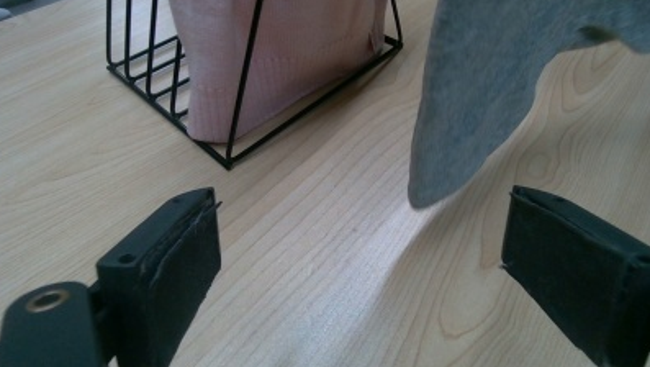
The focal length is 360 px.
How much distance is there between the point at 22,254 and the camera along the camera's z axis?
0.187 metres

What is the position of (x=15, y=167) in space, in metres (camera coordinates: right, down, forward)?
(-0.198, -0.010, 0.225)

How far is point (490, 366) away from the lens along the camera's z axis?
0.504ft

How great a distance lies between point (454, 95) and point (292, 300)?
119 millimetres

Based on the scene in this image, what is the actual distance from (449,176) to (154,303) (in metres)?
0.143

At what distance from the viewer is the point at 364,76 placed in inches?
11.20

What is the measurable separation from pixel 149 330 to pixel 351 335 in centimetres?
11.4

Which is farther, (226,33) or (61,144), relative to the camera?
(61,144)

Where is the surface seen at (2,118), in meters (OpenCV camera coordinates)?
(-0.233, -0.047, 0.254)

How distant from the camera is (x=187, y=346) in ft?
0.522

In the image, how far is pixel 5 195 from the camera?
0.211 m

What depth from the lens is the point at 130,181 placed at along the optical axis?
0.218 m

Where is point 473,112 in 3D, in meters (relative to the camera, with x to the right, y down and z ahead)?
(0.066, -0.031, 0.157)

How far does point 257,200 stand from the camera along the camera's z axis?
0.685 ft

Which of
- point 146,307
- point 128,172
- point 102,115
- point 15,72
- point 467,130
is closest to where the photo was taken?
point 146,307

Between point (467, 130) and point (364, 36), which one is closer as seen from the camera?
point (467, 130)

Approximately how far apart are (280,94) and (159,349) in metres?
0.197

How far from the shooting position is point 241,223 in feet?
0.654

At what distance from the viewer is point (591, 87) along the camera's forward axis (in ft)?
0.908

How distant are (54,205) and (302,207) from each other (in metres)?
0.146

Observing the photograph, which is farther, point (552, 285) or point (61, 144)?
point (61, 144)

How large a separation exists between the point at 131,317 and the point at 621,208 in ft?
0.821

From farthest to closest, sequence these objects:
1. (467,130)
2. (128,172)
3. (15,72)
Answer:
(15,72)
(128,172)
(467,130)
